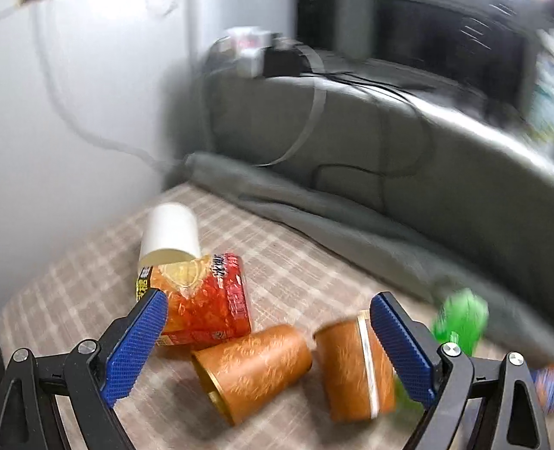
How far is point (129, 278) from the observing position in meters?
0.286

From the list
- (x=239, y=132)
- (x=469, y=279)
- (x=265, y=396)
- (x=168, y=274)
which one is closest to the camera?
(x=265, y=396)

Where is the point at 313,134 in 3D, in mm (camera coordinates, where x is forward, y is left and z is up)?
(348, -51, 123)

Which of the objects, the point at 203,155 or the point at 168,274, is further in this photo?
the point at 203,155

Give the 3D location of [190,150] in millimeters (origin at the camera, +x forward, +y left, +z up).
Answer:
(509, 176, 152)

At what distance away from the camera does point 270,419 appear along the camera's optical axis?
0.632ft

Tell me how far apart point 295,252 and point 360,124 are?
7.33 inches

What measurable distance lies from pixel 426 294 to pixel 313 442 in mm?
209

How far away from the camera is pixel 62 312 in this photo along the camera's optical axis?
22.7 cm

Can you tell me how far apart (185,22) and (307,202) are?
0.377 m

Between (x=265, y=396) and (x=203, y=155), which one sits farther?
(x=203, y=155)

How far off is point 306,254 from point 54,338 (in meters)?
0.340

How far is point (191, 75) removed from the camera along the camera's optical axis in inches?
16.36

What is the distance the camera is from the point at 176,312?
202mm

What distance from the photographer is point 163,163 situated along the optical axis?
1.558 feet

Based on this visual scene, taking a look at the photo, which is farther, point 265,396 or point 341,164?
point 341,164

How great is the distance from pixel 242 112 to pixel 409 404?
467mm

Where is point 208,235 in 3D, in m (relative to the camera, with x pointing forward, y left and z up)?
(0.360, 0.095, -0.015)

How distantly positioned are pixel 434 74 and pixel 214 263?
39.93 inches

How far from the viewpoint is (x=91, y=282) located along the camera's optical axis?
27.0 centimetres

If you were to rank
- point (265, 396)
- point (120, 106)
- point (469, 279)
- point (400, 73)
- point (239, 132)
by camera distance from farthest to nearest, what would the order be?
1. point (400, 73)
2. point (239, 132)
3. point (120, 106)
4. point (469, 279)
5. point (265, 396)

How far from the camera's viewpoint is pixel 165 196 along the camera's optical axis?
0.419 meters

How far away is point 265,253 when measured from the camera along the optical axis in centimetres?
34.9
